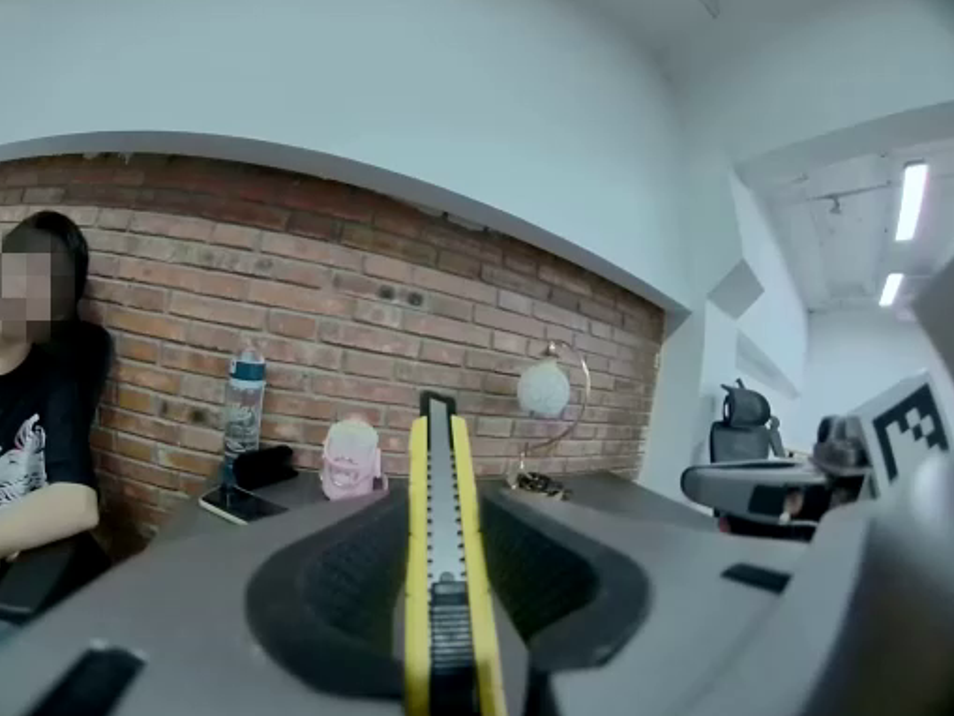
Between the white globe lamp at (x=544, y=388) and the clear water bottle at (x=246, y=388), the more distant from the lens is the white globe lamp.
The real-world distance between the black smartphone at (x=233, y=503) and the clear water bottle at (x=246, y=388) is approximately 211 millimetres.
